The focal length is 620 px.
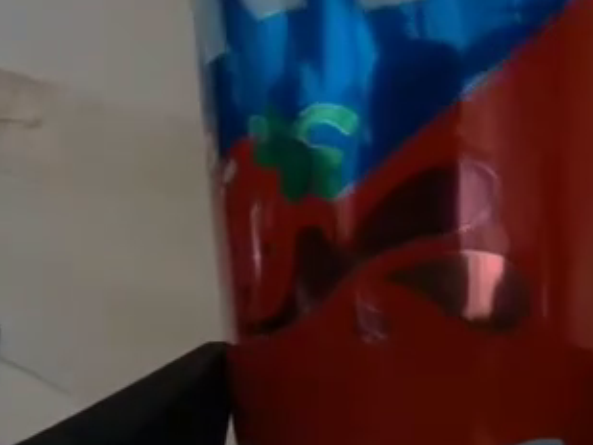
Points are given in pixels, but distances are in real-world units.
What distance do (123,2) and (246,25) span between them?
10.3 cm

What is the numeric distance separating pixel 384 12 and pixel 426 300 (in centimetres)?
3.4

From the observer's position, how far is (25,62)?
192 millimetres

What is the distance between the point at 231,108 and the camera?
0.278 feet

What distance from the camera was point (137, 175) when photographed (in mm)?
177

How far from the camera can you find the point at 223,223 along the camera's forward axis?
0.297ft

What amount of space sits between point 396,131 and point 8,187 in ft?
0.533

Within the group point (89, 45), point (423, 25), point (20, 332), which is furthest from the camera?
point (20, 332)

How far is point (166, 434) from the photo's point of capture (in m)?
0.077

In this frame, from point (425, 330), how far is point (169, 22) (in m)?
0.120

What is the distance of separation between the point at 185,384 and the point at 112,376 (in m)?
0.116

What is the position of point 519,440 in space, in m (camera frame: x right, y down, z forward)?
(0.029, 0.028, 0.075)

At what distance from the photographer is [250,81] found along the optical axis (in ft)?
0.267

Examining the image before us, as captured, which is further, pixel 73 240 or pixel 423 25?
pixel 73 240

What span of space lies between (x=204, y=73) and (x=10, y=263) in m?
0.142

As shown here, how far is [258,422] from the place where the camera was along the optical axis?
8.8 cm

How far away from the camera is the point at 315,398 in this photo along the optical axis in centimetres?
8.0

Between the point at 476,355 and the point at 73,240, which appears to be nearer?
the point at 476,355

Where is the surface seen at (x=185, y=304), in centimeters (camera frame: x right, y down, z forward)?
(-3.0, 2.3, 17.4)

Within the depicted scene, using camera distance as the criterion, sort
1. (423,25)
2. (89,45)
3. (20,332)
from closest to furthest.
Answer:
(423,25)
(89,45)
(20,332)

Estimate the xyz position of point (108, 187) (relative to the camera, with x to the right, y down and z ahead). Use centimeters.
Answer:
(-5.1, -0.9, 18.3)

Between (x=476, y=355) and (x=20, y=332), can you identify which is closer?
(x=476, y=355)

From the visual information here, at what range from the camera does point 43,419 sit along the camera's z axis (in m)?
0.211
